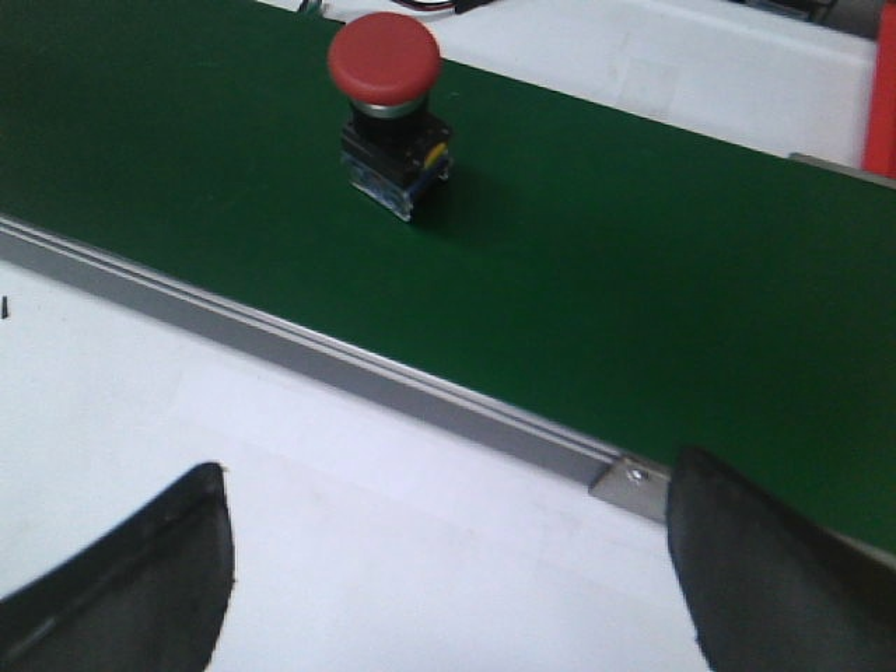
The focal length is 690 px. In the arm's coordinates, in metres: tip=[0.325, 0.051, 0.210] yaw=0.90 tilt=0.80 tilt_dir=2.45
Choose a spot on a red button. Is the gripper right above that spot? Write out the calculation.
Red button: at (387, 112)
Spot straight below the gripper: (453, 594)
Offset right in the image ≈ -0.020 m
Offset up in the image ≈ 0.140 m
Image right, in the arm's axes = (cos(yaw), sin(yaw)) = (cos(0.90), sin(0.90)) = (0.622, 0.783)
Image up, in the arm's axes = (-sin(yaw), cos(yaw)) = (-0.783, 0.622)
Move = offset right * image right + offset up * image up = -0.020 * (0.622, 0.783) + 0.140 * (-0.783, 0.622) = (-0.122, 0.071) m
New position = tip + move = (0.325, 0.051) + (-0.122, 0.071) = (0.203, 0.122) m
Length of the move = sqrt((-0.122)^2 + 0.071^2) = 0.141 m
Lined up (within 0.02 m)? 0.141 >= 0.02, so no
